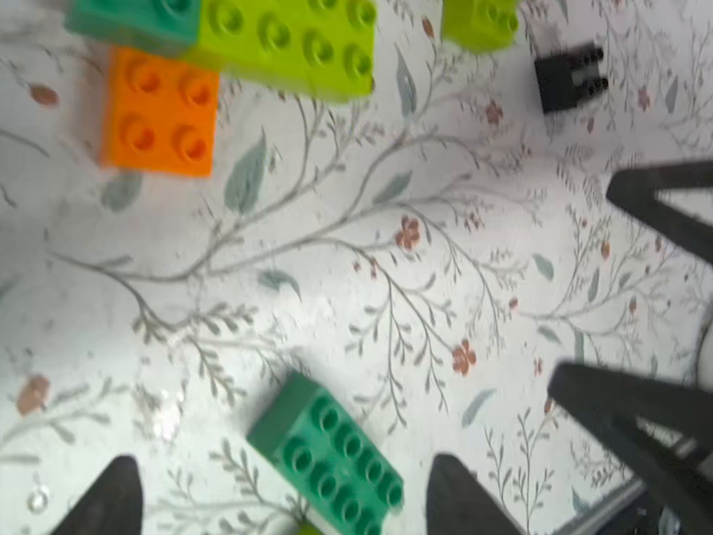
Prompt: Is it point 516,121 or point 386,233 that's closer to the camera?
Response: point 386,233

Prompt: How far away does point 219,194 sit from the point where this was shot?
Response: 6.7 in

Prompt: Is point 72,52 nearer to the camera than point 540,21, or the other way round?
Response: point 72,52

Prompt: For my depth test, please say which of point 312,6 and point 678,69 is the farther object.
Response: point 678,69

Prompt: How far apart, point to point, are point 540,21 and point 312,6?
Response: 7.8 in

